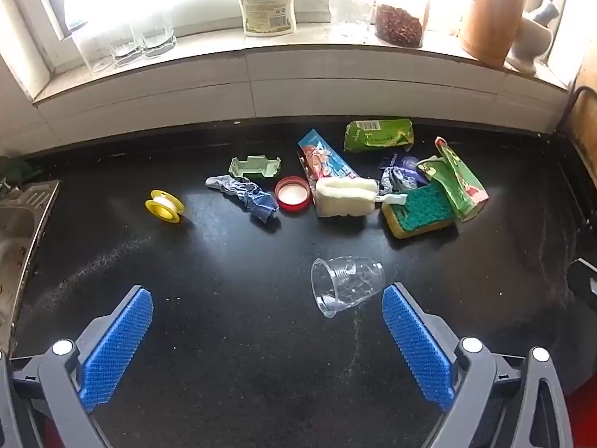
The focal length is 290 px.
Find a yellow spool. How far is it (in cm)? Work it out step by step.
Location: (164, 206)
Endpoints: (151, 198), (180, 215)
Size in pixels = √((180 − 151)² + (215 − 198)²) = 34 px
True size ≈ 4.8 cm
Depth = focal length × true size ÷ size in pixels = 290 × 4.8 ÷ 34 = 40.9 cm
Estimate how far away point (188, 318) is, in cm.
33.8
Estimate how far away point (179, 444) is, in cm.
24.4
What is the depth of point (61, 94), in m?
0.407
